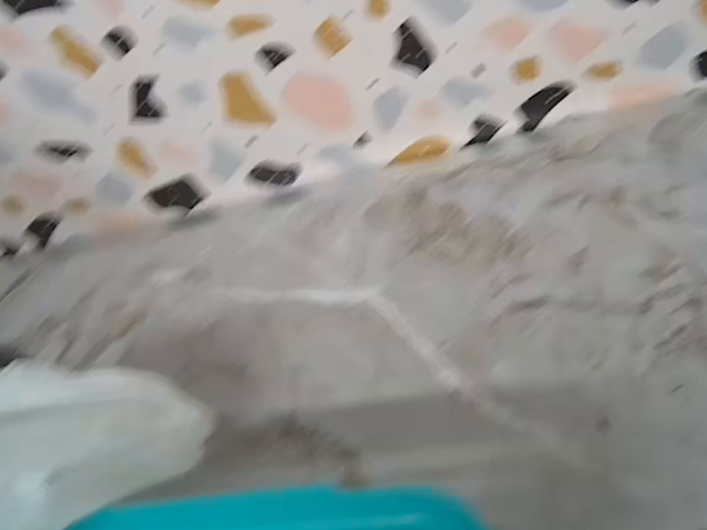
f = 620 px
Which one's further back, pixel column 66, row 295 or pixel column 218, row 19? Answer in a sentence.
Pixel column 66, row 295 is more distant.
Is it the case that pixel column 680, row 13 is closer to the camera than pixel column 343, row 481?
no
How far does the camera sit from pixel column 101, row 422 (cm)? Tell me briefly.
Roughly 29.6 centimetres.
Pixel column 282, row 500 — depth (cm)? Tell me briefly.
Depth: 24.1 centimetres.
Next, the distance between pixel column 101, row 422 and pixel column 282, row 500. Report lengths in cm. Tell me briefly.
10.3 centimetres
